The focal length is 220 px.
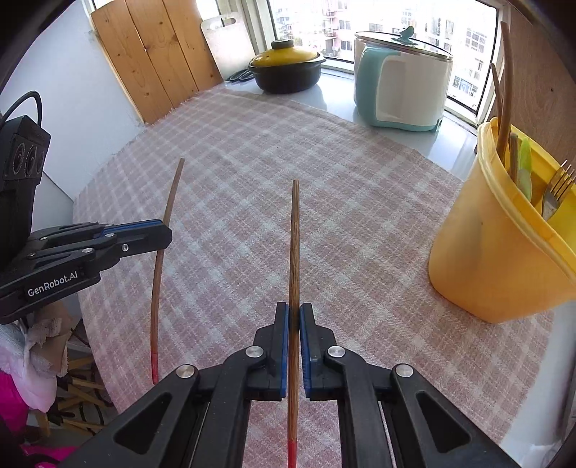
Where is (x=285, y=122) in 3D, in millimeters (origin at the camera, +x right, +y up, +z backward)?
(-7, 216, -331)

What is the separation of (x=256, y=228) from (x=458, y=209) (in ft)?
0.66

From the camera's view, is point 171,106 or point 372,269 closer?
point 372,269

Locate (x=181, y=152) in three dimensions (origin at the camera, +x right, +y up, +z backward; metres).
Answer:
(-0.197, 0.179, -0.343)

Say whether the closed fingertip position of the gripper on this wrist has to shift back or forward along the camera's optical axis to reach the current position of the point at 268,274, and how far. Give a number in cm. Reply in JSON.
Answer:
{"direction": "forward", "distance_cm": 8.5}

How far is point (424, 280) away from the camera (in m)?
0.19

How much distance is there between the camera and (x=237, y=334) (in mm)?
191

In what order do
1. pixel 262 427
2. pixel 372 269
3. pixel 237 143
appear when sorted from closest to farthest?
pixel 262 427 → pixel 372 269 → pixel 237 143

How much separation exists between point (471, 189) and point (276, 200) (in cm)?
20.2

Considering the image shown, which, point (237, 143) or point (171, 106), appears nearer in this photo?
point (237, 143)

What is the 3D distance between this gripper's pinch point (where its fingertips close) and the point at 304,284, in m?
0.08

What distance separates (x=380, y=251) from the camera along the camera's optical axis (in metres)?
0.21

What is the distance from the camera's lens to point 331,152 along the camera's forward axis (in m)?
0.28

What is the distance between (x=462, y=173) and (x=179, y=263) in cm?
40.7

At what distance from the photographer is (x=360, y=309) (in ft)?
0.61

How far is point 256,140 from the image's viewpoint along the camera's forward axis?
31.8 cm

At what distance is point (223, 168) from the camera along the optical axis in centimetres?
29.8

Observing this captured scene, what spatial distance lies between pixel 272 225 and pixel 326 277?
8.2cm

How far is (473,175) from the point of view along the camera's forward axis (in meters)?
0.11

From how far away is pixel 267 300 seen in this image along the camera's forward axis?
20.3cm

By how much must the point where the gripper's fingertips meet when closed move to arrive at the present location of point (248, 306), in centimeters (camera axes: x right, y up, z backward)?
(-4.0, -1.7, -7.3)

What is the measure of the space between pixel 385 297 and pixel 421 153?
231 mm

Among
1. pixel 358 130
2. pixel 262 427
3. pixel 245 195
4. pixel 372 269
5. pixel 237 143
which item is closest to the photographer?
pixel 262 427

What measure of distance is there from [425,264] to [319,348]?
6.58 inches

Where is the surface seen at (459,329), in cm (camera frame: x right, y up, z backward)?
(16.4, -7.7, -15.7)

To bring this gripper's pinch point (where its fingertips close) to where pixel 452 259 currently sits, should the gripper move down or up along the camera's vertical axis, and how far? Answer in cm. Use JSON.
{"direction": "up", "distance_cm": 3.0}
